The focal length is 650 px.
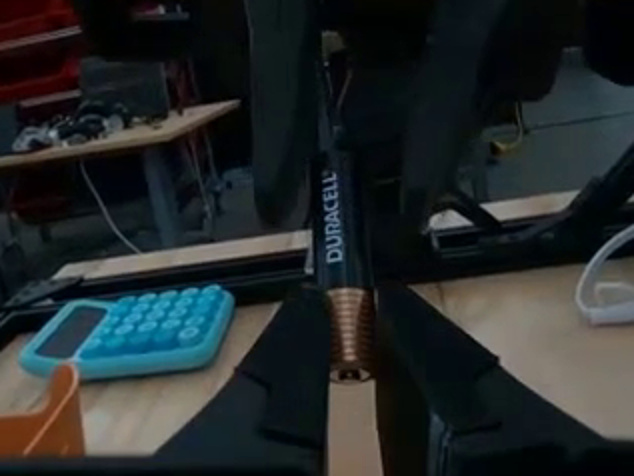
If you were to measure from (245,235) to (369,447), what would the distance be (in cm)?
285.4

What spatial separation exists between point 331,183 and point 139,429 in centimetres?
34.5

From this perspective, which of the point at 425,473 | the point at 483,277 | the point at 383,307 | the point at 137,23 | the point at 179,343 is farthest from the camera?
the point at 483,277

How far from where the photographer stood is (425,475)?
67 mm

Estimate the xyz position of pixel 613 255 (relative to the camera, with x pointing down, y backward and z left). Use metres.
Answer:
(0.013, -0.521, -0.229)

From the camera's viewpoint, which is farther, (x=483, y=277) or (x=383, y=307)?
(x=483, y=277)

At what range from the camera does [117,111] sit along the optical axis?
262.4 cm

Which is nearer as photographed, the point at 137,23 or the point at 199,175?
the point at 137,23

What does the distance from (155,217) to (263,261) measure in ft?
7.813

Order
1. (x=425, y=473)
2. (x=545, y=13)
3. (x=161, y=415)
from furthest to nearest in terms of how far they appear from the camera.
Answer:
1. (x=161, y=415)
2. (x=545, y=13)
3. (x=425, y=473)

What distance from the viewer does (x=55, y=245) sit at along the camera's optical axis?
11.144 ft

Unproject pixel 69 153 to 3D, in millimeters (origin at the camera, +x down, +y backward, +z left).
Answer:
(-315, -2329, 921)

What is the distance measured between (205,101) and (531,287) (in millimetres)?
3140

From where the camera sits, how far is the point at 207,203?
3407mm

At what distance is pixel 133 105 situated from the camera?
2987 mm

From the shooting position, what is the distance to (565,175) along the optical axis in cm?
322.4

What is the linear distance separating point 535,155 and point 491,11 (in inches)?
145.29

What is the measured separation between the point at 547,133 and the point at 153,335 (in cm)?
390.7

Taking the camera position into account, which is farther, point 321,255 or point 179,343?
point 179,343

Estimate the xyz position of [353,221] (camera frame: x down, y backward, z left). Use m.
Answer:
(-0.003, -0.112, -0.006)

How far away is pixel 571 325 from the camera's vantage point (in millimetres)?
450

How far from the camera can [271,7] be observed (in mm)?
134

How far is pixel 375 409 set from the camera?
0.277ft
